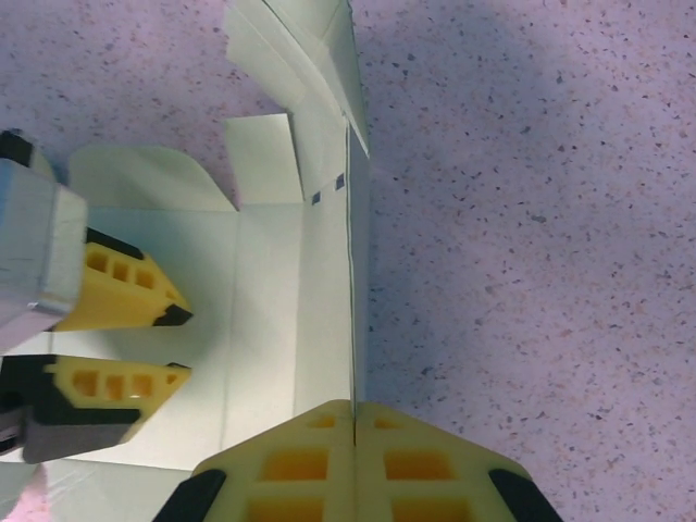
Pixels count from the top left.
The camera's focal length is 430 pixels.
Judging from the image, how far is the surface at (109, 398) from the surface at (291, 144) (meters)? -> Just about 0.138m.
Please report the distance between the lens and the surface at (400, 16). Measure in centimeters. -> The surface at (400, 16) sits about 22.9cm away.
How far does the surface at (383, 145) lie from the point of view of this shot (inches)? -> Its depth is about 8.8in.
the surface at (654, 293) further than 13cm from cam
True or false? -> true
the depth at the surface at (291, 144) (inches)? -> It's about 8.3in away.
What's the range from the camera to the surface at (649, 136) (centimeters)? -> Around 21.5cm.
